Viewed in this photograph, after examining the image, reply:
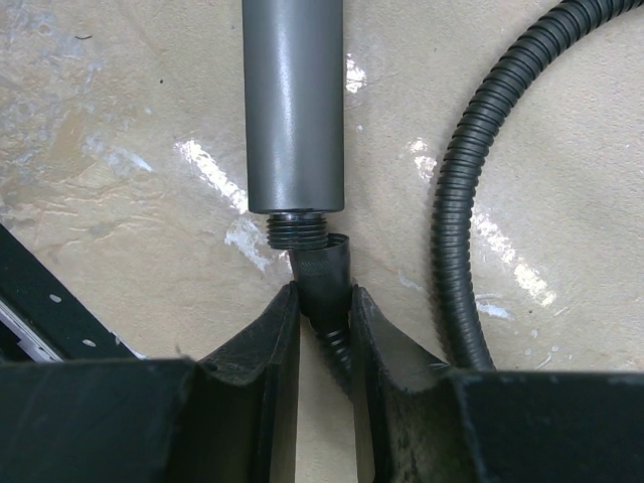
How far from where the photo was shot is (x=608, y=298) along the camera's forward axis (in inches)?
5.80

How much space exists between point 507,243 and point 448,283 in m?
0.03

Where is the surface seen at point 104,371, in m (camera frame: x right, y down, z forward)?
(-0.019, 0.011, 0.033)

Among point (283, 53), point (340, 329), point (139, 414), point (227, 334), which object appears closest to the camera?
point (139, 414)

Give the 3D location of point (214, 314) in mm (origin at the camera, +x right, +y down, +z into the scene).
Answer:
(-46, 27, 159)

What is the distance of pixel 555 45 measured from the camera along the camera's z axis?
127 millimetres

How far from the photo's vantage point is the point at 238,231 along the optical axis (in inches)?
6.03

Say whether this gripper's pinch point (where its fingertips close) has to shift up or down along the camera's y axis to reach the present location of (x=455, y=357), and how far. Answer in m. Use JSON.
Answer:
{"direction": "down", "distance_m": 0.023}

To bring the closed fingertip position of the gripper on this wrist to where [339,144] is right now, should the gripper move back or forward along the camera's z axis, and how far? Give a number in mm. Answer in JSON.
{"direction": "back", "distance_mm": 21}

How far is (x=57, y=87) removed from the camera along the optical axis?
149mm

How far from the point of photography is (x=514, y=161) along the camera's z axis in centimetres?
14.2

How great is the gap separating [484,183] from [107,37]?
0.490 feet

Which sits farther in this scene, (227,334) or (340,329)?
(227,334)

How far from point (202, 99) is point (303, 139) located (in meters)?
0.05

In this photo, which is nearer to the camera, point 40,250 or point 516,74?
point 516,74

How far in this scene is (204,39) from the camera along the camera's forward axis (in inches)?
5.62

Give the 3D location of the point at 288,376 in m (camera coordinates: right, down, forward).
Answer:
(-0.007, 0.022, 0.067)

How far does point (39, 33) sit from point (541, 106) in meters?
0.19

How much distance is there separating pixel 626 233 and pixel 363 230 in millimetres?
96

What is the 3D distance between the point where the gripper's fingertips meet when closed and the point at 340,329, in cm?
1.5

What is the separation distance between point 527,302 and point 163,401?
14.8cm

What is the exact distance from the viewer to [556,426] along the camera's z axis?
0.03 metres

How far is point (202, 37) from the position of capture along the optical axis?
0.469 feet

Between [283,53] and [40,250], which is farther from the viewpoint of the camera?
[40,250]

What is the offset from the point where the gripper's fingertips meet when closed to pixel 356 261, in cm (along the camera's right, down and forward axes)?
(1.2, -1.3, 0.2)

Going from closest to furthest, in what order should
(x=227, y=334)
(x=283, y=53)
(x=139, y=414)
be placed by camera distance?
(x=139, y=414) < (x=283, y=53) < (x=227, y=334)

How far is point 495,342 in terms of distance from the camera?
153 millimetres
